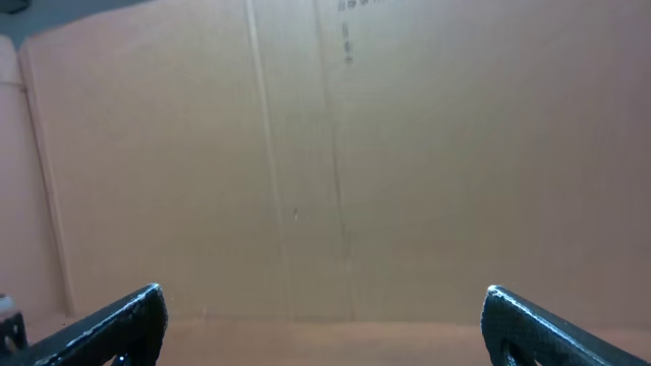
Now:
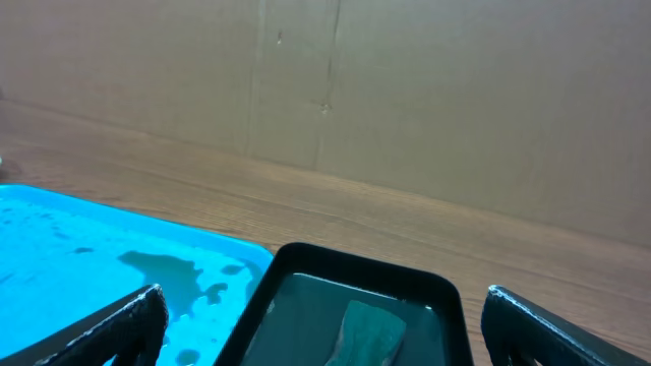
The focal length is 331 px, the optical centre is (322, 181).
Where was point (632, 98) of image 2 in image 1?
[614, 193]
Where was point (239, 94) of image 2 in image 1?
[271, 265]
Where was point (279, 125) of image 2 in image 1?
[311, 285]
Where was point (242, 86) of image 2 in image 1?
[273, 259]
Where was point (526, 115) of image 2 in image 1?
[528, 228]
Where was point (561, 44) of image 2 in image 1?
[530, 165]
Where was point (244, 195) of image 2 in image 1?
out of view
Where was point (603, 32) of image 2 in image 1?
[559, 149]
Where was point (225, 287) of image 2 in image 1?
out of view
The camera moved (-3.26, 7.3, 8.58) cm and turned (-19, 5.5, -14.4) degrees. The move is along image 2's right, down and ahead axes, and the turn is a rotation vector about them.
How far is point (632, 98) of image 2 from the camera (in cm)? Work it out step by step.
Same point in image 1: (614, 193)
Lens distortion: small
Without the rotation = (614, 193) rotated by (19, -5.5, 14.4) degrees = (566, 150)
Shift in x = 566 - 632 = -66 px
Pixels from centre = 566 - 322 = 244 px
Depth = (focal length × move right - pixels from centre × move ahead) / shift = (331 × (-3.26) - 244 × 8.58) / (-66) = (-1079.06 - 2093.52) / (-66) = -3172.58 / (-66) = 48.1 cm
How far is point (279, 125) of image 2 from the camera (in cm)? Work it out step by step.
Same point in image 1: (311, 285)
Lens distortion: small
Without the rotation = (311, 285) rotated by (19, -5.5, 14.4) degrees = (269, 164)
Shift in y = 164 - 125 = 39 px
Pixels from centre = 164 - 181 = -17 px
Depth = (focal length × move down - pixels from centre × move ahead) / shift = (331 × 7.3 - (-17) × 8.58) / 39 = (2416.3 - (-145.86)) / 39 = 2562.16 / 39 = 65.7 cm
